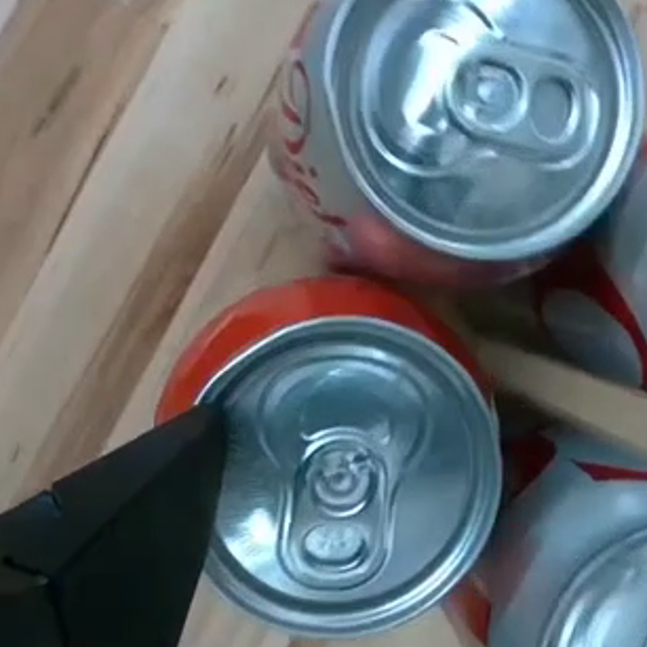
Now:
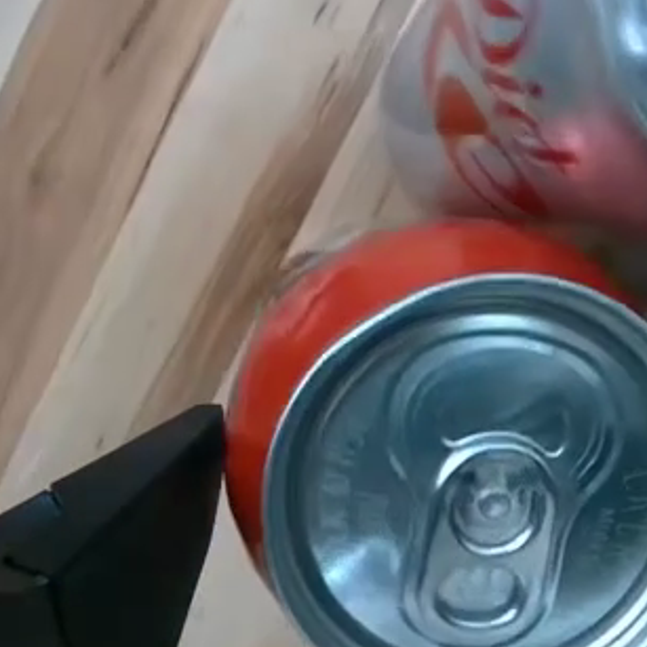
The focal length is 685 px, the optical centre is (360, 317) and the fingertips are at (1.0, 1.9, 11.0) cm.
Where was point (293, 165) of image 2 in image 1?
[196, 213]
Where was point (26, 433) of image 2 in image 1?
out of view
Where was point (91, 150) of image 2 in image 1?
[18, 199]
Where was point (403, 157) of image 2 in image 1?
[288, 207]
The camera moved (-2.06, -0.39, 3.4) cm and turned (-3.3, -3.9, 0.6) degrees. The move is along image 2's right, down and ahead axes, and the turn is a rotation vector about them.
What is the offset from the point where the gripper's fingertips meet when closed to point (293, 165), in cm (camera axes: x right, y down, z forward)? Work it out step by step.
In image 1: (196, 213)
Lens distortion: small
Corrected for the turn = (196, 213) rotated by (3.3, 3.9, -0.6) degrees = (242, 175)
Parallax in x = 242 - 293 = -51 px
Pixels from centre = 242 - 360 = -118 px
Depth = (focal length · move right - pixels from centre · move ahead) / parallax = (685 · (-2.06) - (-118) · 3.4) / (-51) = (-1411.1 - (-401.2)) / (-51) = -1009.9 / (-51) = 19.8 cm
Right of the camera = (x - centre x) · depth / focal length = (293 - 360) · 19.8 / 685 = -1.9 cm
Down from the camera = (y - centre y) · depth / focal length = (165 - 317) · 19.8 / 685 = -4.4 cm
Offset = (right, down, depth) - fingertips = (-1.9, -4.4, 19.8) - (1.0, 1.9, 11.0) = (-2.9, -6.3, 8.8) cm
Is that point where the fingertips would close? no
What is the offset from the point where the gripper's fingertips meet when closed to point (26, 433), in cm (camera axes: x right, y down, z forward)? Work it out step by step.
In image 1: out of view, so can't triangulate
Depth ≈ 19.3 cm
Right of the camera = (x - centre x) · depth / focal length = (26 - 360) · 19.3 / 685 = -9.4 cm
Down from the camera = (y - centre y) · depth / focal length = (433 - 317) · 19.3 / 685 = 3.3 cm
Offset = (right, down, depth) - fingertips = (-9.4, 3.3, 19.3) - (1.0, 1.9, 11.0) = (-10.4, 1.4, 8.3) cm
Is that point where the fingertips would close? no
